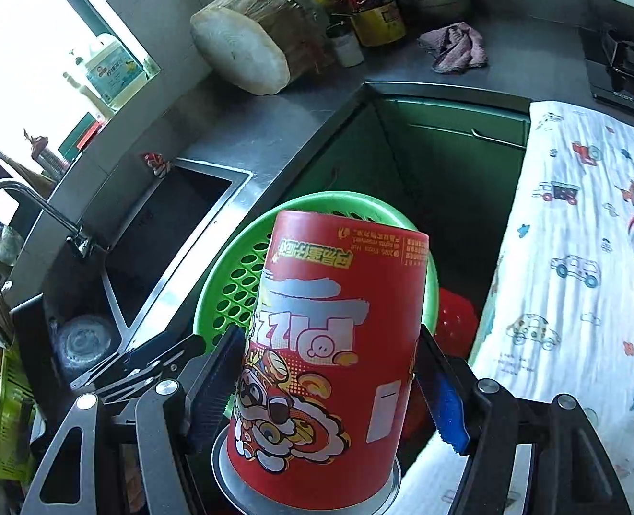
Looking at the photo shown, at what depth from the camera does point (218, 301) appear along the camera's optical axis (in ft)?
1.16

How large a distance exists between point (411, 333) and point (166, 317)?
16.05 inches

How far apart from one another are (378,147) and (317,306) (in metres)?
0.60

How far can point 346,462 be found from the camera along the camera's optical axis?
75 millimetres

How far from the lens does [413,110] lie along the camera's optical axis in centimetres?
50.7

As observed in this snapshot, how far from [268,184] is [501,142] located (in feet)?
1.35

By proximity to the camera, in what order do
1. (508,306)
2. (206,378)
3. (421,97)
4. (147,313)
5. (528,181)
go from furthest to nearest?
(421,97), (147,313), (528,181), (508,306), (206,378)

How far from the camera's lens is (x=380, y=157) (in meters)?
0.64

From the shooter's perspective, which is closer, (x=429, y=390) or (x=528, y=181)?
(x=429, y=390)

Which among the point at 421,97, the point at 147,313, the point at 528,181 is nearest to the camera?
the point at 528,181

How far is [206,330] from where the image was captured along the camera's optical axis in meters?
0.33

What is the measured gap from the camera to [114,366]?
20.8cm

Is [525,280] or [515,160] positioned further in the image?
[515,160]

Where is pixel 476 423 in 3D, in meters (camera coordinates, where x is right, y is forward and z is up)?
(0.045, 0.064, -0.047)

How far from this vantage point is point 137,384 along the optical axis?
0.16 m

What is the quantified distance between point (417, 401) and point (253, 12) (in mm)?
745

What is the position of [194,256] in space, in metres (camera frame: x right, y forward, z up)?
(-0.195, 0.443, 0.002)

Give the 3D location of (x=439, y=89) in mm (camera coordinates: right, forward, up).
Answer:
(213, 426, 295)

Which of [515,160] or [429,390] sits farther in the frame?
[515,160]

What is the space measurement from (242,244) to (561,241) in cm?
35.8

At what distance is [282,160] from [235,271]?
8.30 inches

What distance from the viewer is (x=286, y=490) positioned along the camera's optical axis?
7.4cm

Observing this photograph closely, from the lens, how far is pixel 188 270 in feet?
1.42
